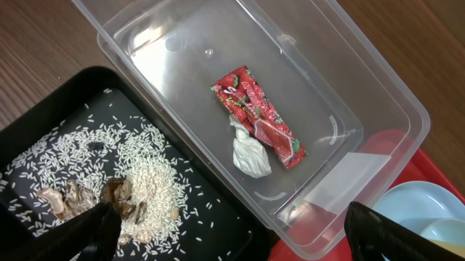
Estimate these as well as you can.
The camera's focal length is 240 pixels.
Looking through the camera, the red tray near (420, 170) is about 338 mm away.
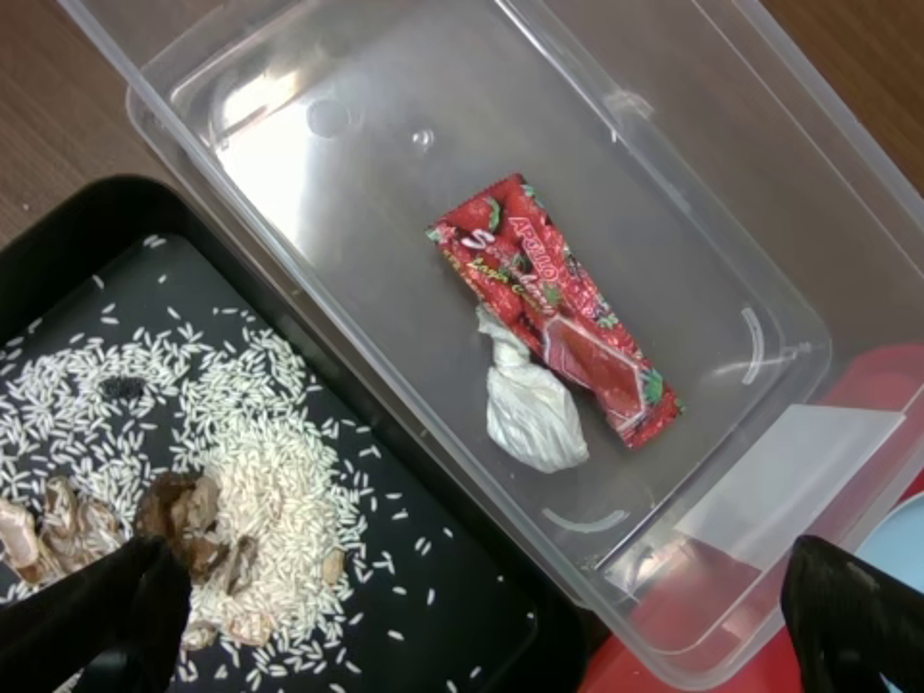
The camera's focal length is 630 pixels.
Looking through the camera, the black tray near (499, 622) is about 277 mm away.
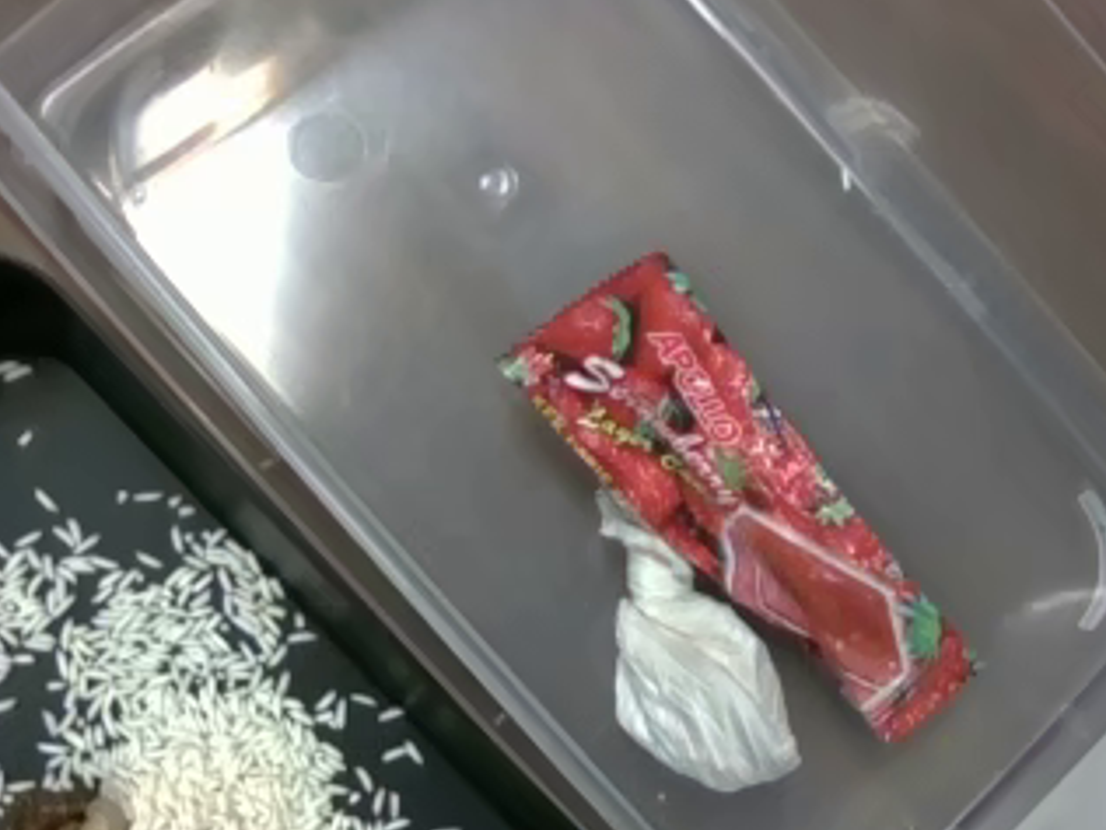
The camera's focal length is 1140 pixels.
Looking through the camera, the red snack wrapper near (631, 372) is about 281 mm away.
